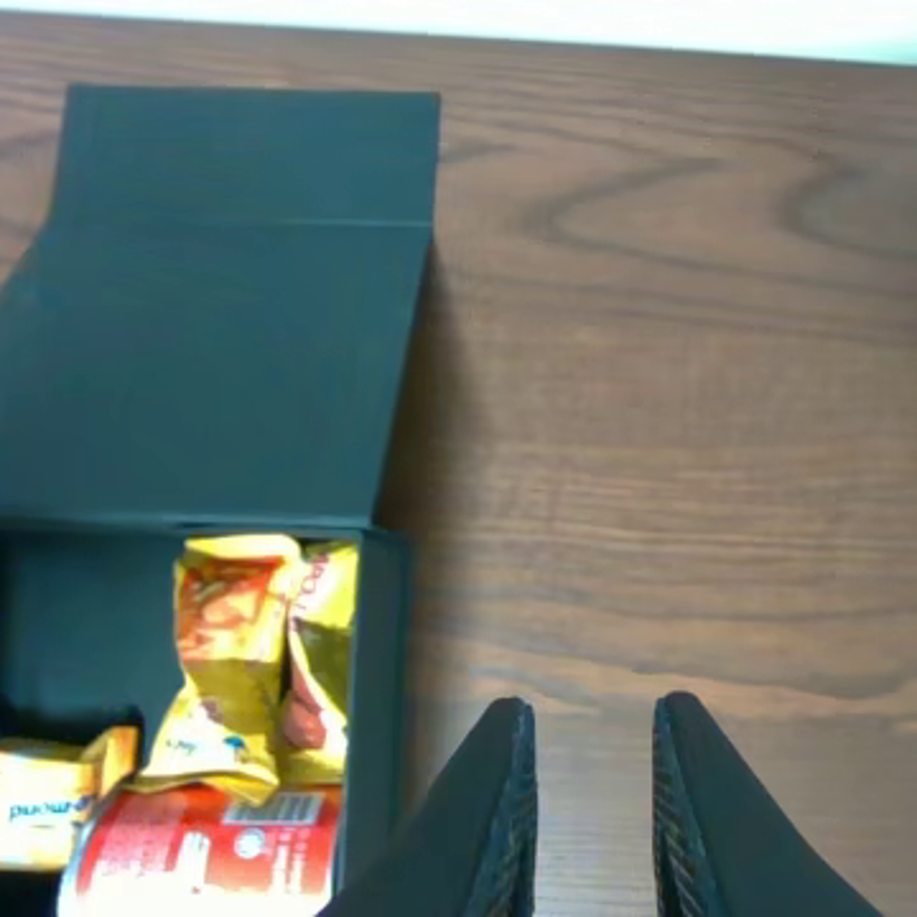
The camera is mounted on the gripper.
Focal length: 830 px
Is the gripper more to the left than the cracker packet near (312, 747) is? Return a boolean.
False
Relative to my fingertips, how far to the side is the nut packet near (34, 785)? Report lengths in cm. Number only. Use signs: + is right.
-23.8
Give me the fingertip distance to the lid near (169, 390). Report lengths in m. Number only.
0.324
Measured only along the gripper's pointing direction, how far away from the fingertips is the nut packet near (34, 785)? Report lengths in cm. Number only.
18.8
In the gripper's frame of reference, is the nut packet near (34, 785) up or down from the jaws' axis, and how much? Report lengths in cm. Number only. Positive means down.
20.6
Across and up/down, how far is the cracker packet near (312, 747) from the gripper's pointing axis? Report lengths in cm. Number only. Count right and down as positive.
(-11.7, 18.8)
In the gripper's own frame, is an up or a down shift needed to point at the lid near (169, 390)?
down
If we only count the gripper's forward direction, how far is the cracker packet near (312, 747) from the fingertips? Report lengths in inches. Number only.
7.7
